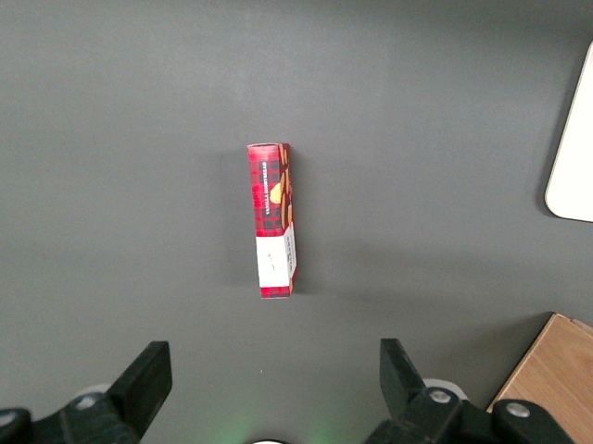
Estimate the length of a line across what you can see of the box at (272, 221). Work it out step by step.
Physical size ≈ 21.2 cm
Edge pixels: (268, 143), (277, 297)
Apparent size = √((277 − 268)² + (297 − 143)²) = 154 px
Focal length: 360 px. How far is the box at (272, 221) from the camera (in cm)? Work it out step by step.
Distance from the camera = focal length × physical size / apparent size = 360 × 21.2 / 154 = 49.6 cm
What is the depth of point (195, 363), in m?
0.658
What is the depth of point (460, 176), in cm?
54.6
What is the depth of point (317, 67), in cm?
52.7
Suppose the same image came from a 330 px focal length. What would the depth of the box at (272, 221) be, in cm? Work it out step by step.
Distance from the camera = focal length × physical size / apparent size = 330 × 21.2 / 154 = 45.4 cm
